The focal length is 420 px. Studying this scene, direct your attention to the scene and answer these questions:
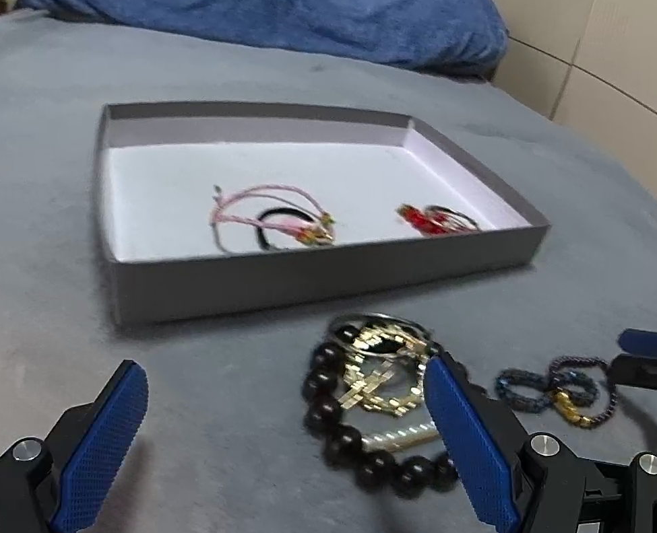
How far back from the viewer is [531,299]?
0.263m

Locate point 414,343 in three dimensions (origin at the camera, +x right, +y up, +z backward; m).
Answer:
(0.040, -0.035, -0.185)

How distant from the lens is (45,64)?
0.417 m

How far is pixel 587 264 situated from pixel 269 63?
55.0 cm

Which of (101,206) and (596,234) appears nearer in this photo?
(101,206)

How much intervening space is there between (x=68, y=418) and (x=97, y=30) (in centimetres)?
85.2

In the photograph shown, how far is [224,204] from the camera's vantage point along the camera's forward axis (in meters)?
0.253

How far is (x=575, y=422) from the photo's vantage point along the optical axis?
18.0 centimetres

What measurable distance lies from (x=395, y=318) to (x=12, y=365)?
182mm

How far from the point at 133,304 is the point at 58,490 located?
0.105m

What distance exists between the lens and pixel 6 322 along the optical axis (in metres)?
0.142

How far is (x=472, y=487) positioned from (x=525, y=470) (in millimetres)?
14

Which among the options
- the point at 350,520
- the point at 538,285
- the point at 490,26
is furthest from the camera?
the point at 490,26

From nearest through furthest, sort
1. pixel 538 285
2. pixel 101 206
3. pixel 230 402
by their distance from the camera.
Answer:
pixel 230 402 → pixel 101 206 → pixel 538 285

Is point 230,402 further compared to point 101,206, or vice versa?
point 101,206

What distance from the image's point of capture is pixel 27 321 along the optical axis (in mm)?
147

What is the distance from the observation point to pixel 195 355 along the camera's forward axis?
164 mm

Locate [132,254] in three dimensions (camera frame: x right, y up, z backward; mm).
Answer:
(-101, 6, -197)

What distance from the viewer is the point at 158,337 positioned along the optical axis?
0.542 feet

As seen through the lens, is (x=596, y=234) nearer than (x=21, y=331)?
No

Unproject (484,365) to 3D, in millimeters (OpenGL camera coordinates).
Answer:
(82, -51, -202)

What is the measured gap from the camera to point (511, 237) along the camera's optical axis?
257mm

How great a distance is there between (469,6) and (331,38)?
16.25 inches
